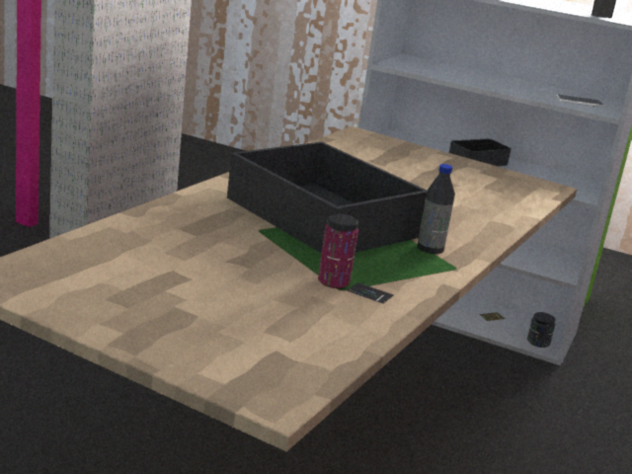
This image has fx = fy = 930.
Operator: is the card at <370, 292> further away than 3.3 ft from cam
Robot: Yep
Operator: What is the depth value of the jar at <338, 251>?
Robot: The range from the camera to the jar at <338, 251> is 6 ft.
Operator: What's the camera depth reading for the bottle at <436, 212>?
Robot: The range from the camera to the bottle at <436, 212> is 7 ft.
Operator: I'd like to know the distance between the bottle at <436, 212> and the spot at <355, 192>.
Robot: Going straight from the bottle at <436, 212> to the spot at <355, 192> covers 1 ft.
